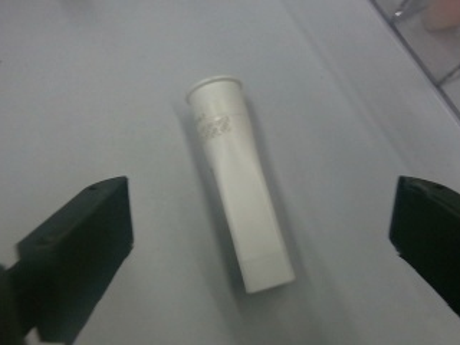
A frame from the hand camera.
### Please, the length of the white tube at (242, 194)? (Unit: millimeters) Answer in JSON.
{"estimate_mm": 93}

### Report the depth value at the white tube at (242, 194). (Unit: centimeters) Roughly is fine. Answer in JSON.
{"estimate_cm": 13}

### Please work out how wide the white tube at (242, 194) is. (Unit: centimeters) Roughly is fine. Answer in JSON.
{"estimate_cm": 2}

